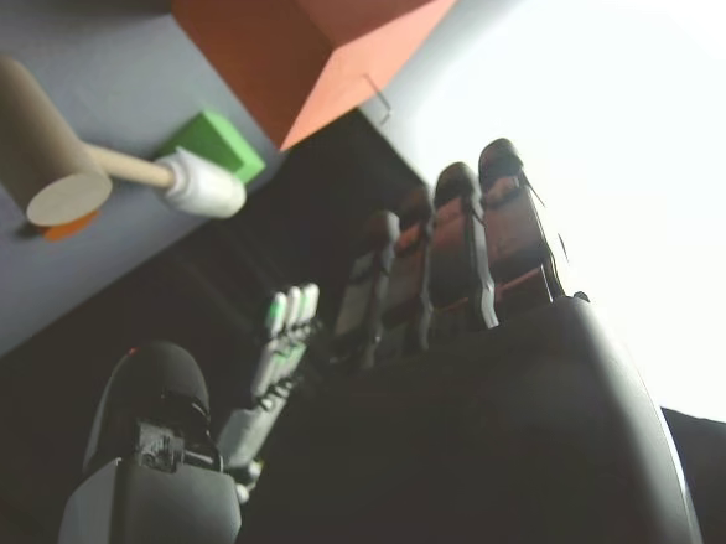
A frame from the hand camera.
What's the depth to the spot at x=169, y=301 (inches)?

32.7 inches

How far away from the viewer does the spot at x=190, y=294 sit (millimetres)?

842 millimetres

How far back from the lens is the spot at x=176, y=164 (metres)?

0.324 metres

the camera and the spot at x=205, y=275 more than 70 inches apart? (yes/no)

No

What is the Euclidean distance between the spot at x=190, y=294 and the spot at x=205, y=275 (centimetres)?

4.7 centimetres

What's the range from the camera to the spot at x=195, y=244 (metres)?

0.856 metres

